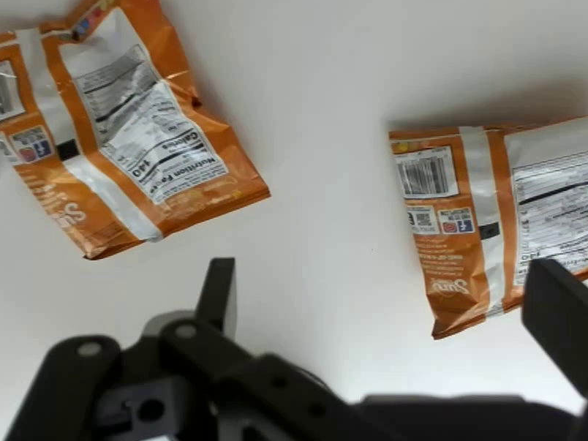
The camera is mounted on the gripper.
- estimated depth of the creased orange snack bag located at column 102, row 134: 30.0 centimeters
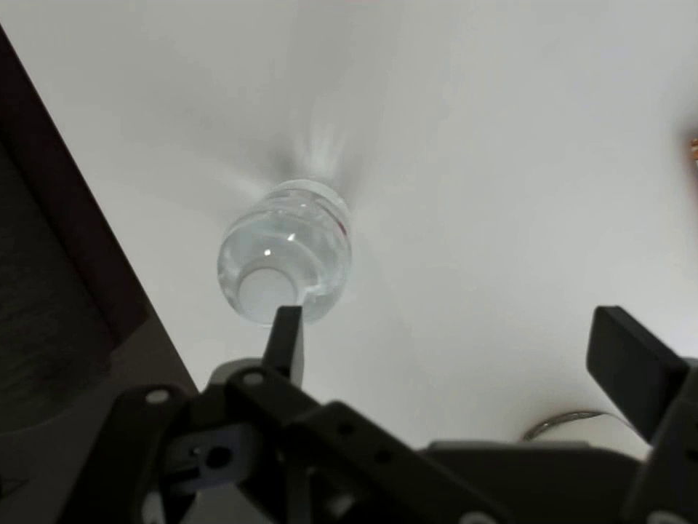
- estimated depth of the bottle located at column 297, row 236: 22.8 centimeters
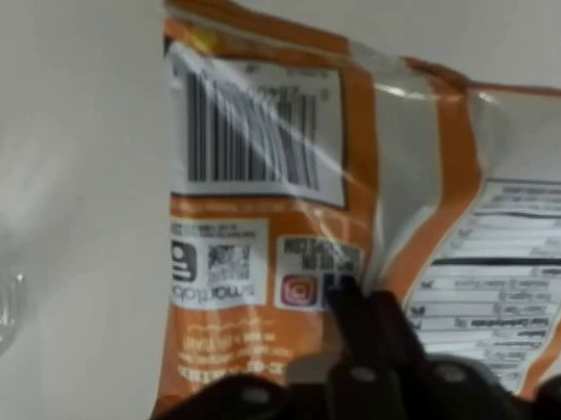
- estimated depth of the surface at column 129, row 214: 29.7 centimeters
